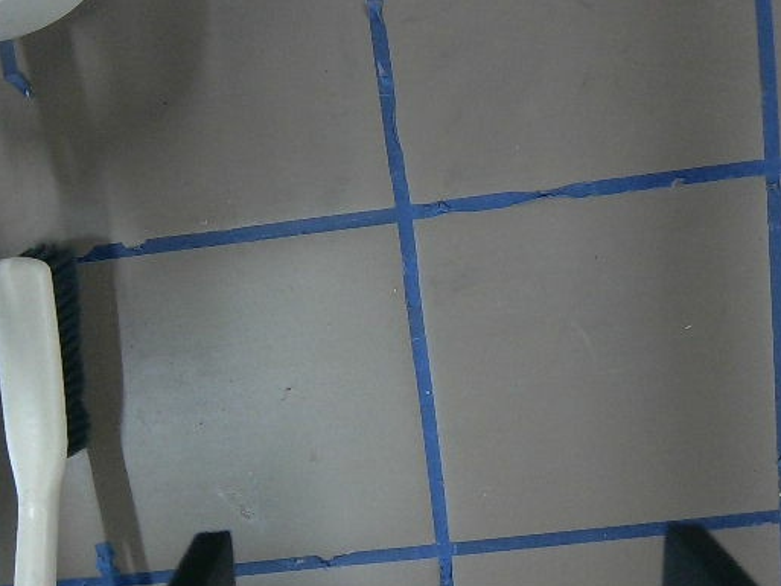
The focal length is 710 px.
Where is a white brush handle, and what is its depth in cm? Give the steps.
Pixel: (20, 282)
Opposite edges: (10, 457), (66, 453)
Span in the image = √((66 − 10)² + (457 − 453)²) = 56 px
Physical span ≈ 3.5 cm
Distance from the camera = focal length × physical span ÷ span in the image = 710 × 3.5 ÷ 56 = 44.4 cm
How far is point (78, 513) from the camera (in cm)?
50.9
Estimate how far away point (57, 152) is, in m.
0.469
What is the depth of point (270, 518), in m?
0.503
